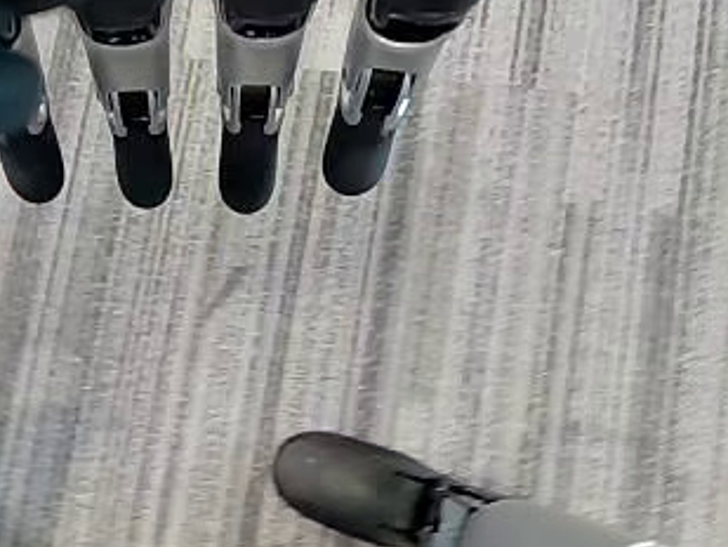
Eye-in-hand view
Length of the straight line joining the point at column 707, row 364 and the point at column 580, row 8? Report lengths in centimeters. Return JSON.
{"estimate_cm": 27.2}
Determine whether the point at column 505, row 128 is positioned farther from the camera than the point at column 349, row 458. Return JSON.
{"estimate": true}
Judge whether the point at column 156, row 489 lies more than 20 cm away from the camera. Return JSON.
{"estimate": true}
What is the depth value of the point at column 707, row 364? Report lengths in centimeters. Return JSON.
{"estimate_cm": 57.6}
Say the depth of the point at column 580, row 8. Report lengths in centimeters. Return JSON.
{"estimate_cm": 62.7}
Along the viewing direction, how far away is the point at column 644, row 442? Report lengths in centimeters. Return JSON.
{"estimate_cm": 56.0}
